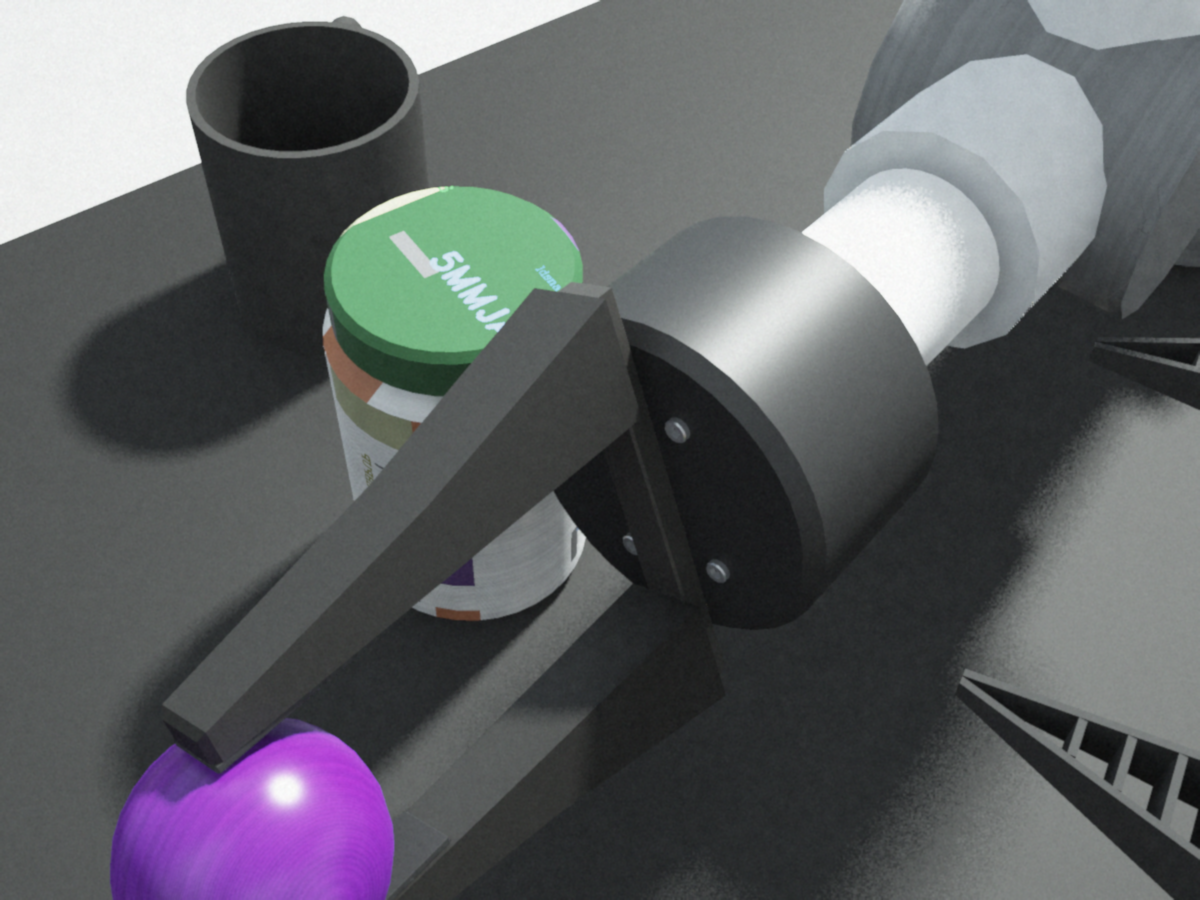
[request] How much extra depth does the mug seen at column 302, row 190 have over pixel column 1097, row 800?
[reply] Close to 17.5 centimetres.
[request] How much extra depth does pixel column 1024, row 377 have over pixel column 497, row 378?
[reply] Close to 22.8 centimetres.
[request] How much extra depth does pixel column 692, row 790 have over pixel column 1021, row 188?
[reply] Close to 5.8 centimetres.
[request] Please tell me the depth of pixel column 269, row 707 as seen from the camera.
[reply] Estimated at 19.4 centimetres.
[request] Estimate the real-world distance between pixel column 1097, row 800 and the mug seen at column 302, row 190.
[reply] Straight line: 28.0 centimetres.
